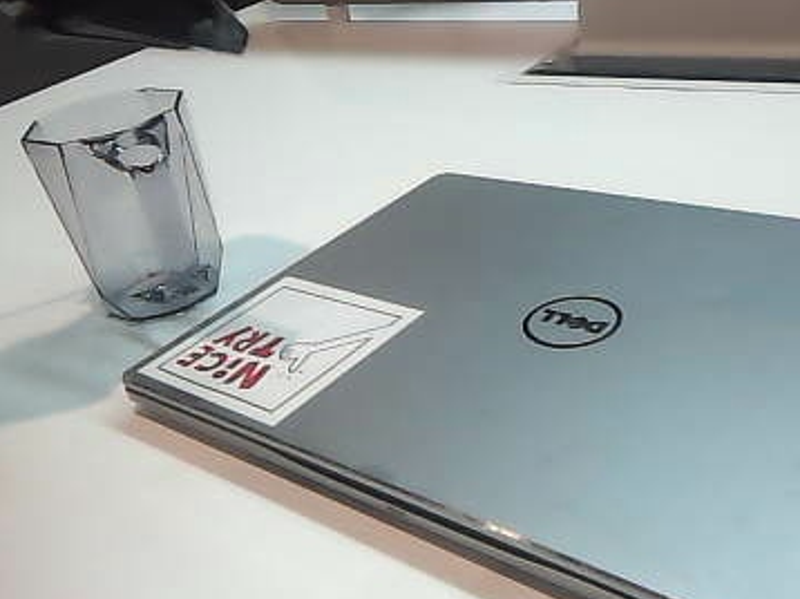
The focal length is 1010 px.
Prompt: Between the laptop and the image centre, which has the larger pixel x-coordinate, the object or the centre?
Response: the object

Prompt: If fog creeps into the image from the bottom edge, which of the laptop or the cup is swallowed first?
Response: the laptop

